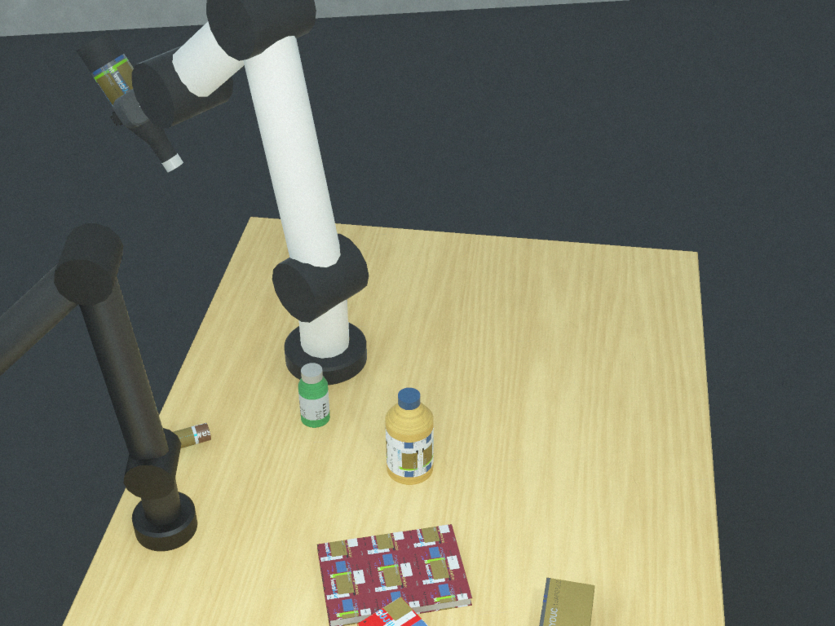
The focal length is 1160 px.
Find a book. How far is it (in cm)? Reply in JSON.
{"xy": [392, 574], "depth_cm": 145.5}
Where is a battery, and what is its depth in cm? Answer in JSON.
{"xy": [193, 434], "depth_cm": 163.9}
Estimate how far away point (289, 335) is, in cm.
179.2
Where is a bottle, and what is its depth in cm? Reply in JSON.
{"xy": [409, 438], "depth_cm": 153.8}
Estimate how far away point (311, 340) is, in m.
1.73
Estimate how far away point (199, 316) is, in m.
2.86
